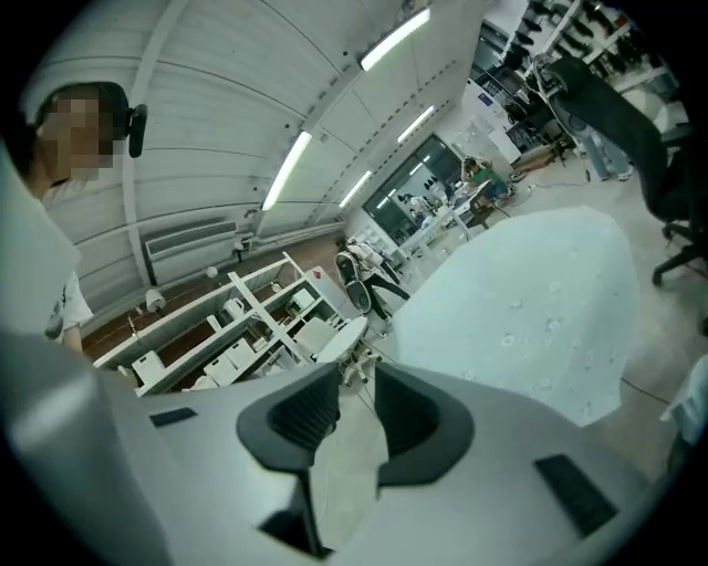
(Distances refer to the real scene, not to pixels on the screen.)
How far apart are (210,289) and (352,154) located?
12.523 feet

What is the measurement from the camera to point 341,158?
3.087 metres

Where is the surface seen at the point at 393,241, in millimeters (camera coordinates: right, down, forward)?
(1184, -1169, 4864)

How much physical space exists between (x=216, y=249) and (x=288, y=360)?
76.05 inches

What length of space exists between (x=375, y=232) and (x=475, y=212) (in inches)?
129.48

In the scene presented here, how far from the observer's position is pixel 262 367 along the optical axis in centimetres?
146.8

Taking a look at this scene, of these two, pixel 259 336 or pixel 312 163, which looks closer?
pixel 259 336

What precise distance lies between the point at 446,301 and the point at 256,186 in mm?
2859

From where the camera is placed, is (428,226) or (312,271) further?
(312,271)

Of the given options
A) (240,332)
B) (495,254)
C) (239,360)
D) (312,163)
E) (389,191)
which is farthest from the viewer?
(389,191)

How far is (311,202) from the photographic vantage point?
384.5 centimetres

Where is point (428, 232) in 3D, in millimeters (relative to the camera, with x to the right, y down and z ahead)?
(752, -480, 1559)

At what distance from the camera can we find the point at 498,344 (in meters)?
0.217

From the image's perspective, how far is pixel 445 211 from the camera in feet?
5.167

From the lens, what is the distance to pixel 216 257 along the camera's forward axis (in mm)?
2176

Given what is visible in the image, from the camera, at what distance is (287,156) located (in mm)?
1651

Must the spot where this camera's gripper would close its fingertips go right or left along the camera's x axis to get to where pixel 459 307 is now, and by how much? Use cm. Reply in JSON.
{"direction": "right", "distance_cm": 28.0}

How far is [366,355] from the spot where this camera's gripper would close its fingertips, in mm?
2221

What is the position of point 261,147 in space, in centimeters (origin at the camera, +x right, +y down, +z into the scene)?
(-117.7, -169.6, 162.6)

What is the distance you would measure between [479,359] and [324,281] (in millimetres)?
2931

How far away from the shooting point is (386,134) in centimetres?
298.5

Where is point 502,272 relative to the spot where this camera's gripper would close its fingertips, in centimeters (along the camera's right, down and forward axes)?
(38.5, -7.3, 23.4)

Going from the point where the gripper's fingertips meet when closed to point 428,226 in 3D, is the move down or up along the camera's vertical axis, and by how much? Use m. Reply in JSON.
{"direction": "up", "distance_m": 0.653}

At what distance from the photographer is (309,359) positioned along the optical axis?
188.8 centimetres

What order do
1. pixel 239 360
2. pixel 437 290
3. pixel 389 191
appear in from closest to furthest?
pixel 437 290, pixel 239 360, pixel 389 191

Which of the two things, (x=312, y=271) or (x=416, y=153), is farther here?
(x=416, y=153)

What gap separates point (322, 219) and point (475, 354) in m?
5.198
